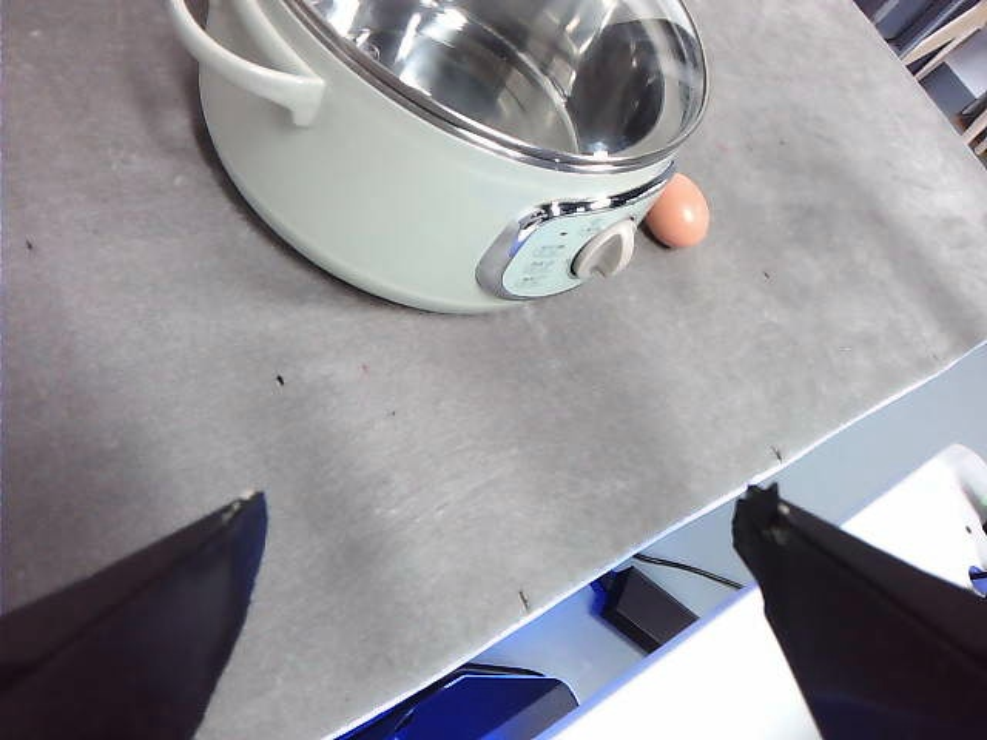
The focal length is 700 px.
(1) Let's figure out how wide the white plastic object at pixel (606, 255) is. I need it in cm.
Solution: Approx. 3.3 cm
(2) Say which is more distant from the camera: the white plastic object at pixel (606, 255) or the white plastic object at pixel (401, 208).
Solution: The white plastic object at pixel (606, 255)
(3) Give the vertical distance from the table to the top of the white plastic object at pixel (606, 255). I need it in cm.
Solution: Approx. 10.3 cm
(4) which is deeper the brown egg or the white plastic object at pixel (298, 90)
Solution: The brown egg
